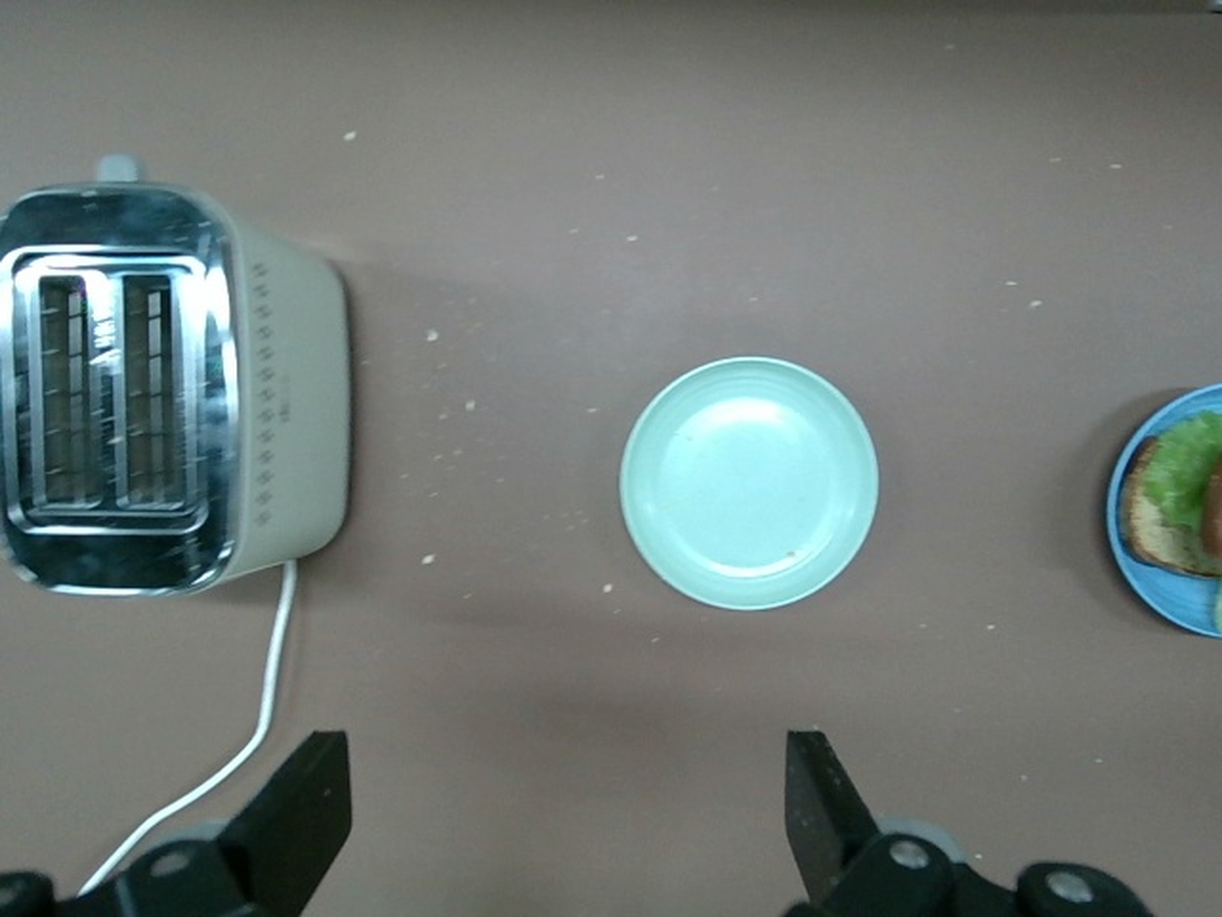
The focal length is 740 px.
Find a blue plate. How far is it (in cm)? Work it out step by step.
Pixel: (749, 472)
Edges: (621, 483), (877, 483)
Size in pixels = 877 − 621 = 256 px
Physical size ≈ 20.0 cm
Depth = focal length × physical size / size in pixels = 740 × 20.0 / 256 = 57.8 cm
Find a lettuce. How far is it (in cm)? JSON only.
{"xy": [1186, 457], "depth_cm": 55.9}
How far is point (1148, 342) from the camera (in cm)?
58.1
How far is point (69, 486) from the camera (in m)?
0.443
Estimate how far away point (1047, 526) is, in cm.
59.2
